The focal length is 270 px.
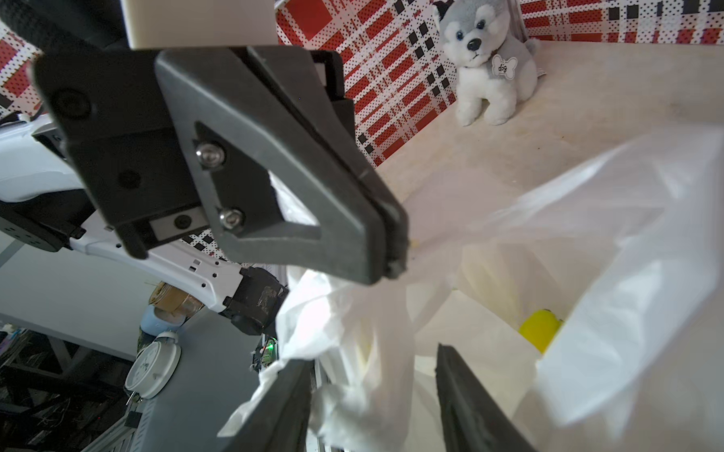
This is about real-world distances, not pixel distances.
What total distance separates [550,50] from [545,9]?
90 mm

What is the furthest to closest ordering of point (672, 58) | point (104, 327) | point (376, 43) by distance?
point (104, 327), point (376, 43), point (672, 58)

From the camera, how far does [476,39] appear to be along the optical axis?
1.430 feet

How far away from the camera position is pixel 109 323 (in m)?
0.897

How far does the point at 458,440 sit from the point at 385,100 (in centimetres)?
70.6

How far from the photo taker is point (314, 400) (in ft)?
0.294

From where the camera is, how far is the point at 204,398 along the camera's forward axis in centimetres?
57.7

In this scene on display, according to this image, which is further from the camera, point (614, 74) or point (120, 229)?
point (614, 74)

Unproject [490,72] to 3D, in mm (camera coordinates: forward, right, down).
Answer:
(478, 236, -262)

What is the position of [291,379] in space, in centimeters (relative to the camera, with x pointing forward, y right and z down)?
(7.9, -2.0, 4.1)

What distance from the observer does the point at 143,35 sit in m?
0.085

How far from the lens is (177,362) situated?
713mm

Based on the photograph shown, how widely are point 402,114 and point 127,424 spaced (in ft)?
3.209

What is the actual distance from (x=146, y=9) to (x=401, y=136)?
708 mm

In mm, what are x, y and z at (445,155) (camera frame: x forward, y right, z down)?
(575, 182, -144)

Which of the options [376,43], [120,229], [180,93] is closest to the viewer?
[180,93]

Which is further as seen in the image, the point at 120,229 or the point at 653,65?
the point at 653,65

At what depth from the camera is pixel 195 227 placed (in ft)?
0.364

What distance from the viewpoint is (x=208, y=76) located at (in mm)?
73

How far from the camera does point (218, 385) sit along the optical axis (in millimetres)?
576

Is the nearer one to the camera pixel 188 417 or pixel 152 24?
pixel 152 24

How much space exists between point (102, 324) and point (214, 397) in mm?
623

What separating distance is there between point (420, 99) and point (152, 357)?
0.930 m
